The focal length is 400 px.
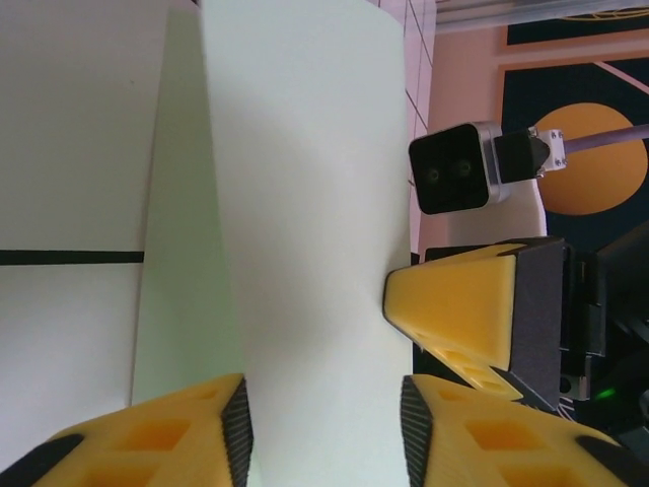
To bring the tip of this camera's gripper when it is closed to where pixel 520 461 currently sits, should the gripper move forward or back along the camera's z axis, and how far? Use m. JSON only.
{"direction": "back", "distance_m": 0.035}

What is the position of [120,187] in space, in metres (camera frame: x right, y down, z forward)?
(-0.066, -0.019, 0.129)

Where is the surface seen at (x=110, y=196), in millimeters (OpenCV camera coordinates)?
(-67, -16, 126)

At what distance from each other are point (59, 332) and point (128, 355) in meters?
0.03

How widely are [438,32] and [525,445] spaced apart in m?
0.78

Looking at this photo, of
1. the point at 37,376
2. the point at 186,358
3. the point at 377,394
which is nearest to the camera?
the point at 37,376

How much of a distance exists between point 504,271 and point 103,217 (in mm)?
124

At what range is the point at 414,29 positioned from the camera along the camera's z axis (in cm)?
50.2

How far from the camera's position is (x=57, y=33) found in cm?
10.8

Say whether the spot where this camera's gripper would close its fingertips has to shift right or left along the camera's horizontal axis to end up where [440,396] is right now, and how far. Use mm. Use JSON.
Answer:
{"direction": "right", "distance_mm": 22}

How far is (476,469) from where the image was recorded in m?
0.06

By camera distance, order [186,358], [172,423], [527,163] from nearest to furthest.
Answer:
[172,423], [186,358], [527,163]

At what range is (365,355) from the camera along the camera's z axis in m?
0.13

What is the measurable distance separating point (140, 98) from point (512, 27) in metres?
0.73

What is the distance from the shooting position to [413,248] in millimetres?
597

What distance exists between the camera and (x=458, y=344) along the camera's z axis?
11.9 cm

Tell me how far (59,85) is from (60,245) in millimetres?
44

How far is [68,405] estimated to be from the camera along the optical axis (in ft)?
0.39

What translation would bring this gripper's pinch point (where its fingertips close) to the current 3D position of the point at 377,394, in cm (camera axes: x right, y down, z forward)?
(1.7, 1.4, 3.7)

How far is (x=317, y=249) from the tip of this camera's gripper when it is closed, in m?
0.04

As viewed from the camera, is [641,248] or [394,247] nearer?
[394,247]

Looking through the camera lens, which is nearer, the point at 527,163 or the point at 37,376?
the point at 37,376

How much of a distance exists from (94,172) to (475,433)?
0.12 m

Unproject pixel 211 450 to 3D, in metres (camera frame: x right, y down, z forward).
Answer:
(-0.018, 0.033, 0.064)

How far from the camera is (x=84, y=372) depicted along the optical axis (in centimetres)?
12.3

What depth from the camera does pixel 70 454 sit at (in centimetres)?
6.0
